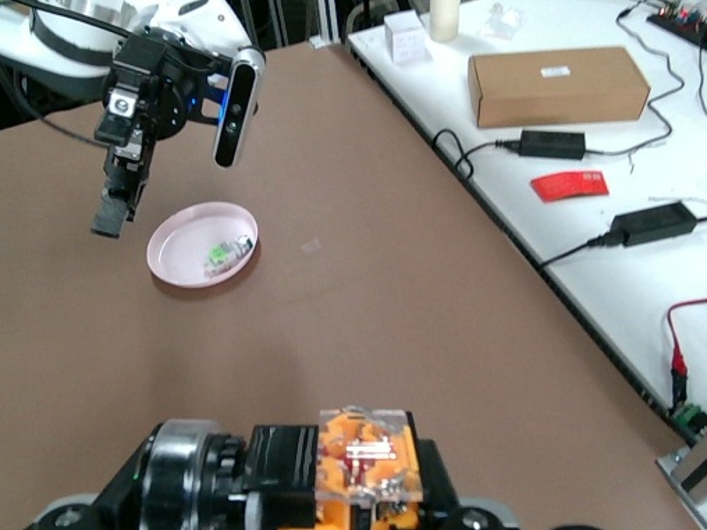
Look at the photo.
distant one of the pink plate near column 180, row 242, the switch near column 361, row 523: pink plate
